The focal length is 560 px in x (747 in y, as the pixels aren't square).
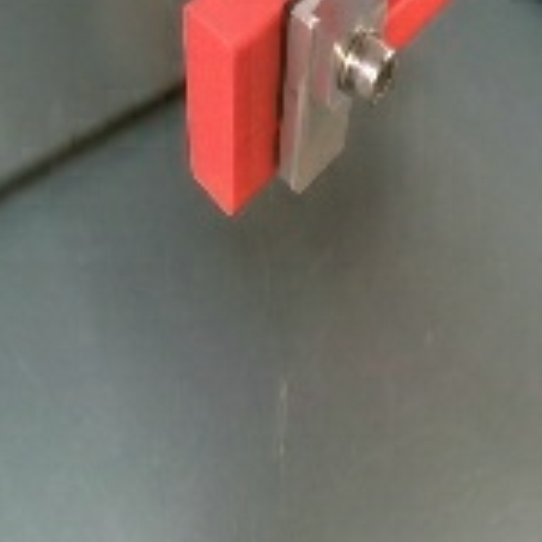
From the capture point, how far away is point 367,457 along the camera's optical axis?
0.483 feet

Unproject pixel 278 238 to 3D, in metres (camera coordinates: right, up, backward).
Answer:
(0.002, 0.008, -0.175)

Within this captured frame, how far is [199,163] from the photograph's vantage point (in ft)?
0.431

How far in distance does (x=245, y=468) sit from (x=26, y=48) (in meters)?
0.115

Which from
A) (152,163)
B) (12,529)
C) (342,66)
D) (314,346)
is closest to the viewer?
(342,66)

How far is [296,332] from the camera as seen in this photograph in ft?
0.531

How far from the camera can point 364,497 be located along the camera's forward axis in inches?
5.63

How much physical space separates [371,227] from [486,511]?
0.069 m

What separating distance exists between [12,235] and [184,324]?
0.060 meters

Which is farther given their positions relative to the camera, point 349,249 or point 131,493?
point 349,249

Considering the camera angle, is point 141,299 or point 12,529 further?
point 141,299

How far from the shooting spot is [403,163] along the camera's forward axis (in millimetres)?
191

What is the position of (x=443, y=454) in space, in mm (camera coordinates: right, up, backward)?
(44, -35, -149)

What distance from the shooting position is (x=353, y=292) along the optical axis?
16.8 cm

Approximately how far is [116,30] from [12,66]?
0.034 m

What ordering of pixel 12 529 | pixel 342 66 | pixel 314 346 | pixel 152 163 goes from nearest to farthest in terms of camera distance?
1. pixel 342 66
2. pixel 12 529
3. pixel 314 346
4. pixel 152 163

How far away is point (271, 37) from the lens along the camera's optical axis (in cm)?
11.4

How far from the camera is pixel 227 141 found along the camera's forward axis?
0.395 ft

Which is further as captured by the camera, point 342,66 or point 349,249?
point 349,249

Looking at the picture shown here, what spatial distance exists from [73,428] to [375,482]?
7.8 centimetres

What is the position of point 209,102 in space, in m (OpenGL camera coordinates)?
(-0.013, 0.027, -0.119)

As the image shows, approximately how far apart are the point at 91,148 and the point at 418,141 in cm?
11.2

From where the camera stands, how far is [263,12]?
11.2 cm
